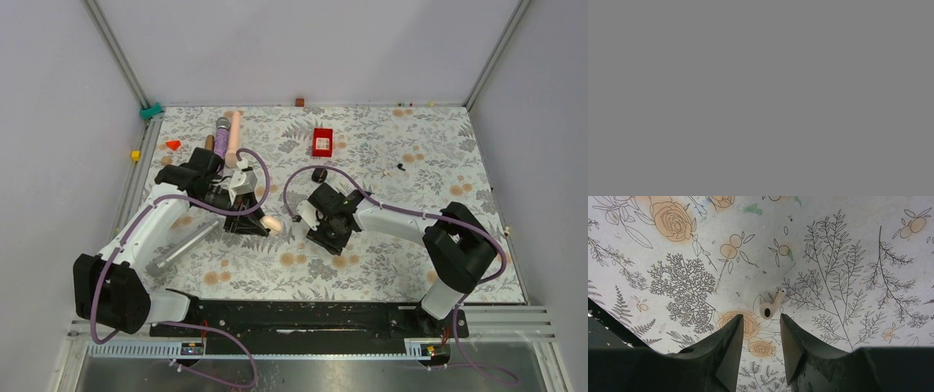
How far is it, along the gripper's heading, from the fingertips to the whitish earbud seen at (767, 306)? Measure in cm.
Answer:
1.5
